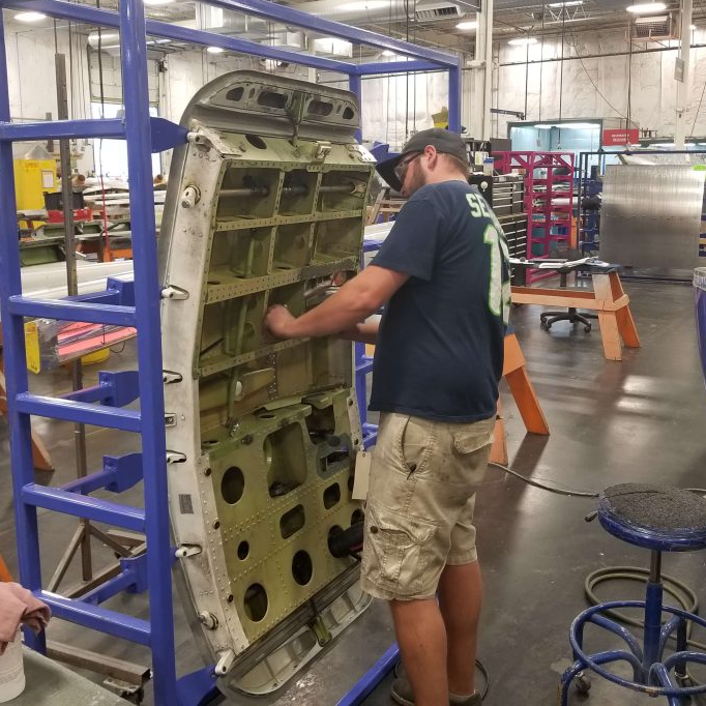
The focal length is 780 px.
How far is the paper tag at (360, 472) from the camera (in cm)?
283.8
